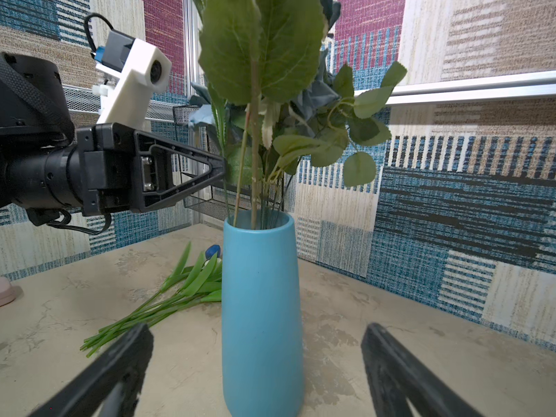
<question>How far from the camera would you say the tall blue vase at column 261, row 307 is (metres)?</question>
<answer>Seen from the camera, the tall blue vase at column 261, row 307 lies at a depth of 0.225 metres.</answer>
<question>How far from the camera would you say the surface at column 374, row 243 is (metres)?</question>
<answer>Seen from the camera, the surface at column 374, row 243 lies at a depth of 0.582 metres.</answer>
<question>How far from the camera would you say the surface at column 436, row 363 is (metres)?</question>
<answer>Seen from the camera, the surface at column 436, row 363 lies at a depth of 0.371 metres.</answer>
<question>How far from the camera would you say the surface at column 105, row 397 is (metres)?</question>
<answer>Seen from the camera, the surface at column 105, row 397 lies at a depth of 0.065 metres.</answer>
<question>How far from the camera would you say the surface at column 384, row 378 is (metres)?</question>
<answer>Seen from the camera, the surface at column 384, row 378 lies at a depth of 0.086 metres.</answer>
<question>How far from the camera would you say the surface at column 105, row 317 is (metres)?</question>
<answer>Seen from the camera, the surface at column 105, row 317 lies at a depth of 0.391 metres.</answer>
